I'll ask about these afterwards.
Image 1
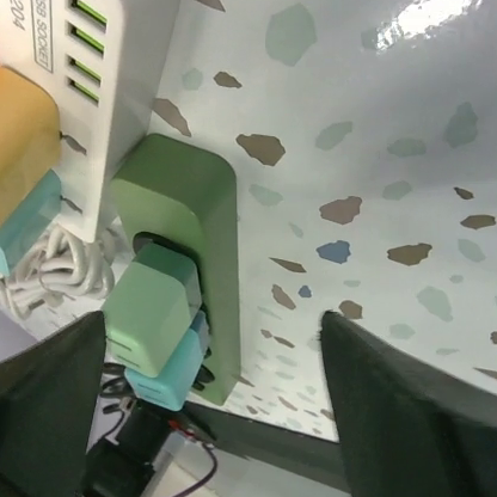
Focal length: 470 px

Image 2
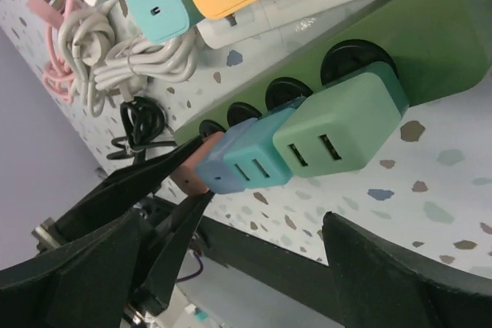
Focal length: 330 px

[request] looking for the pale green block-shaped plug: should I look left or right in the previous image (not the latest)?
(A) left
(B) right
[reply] A
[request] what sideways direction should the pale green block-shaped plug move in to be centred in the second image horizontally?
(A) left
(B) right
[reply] A
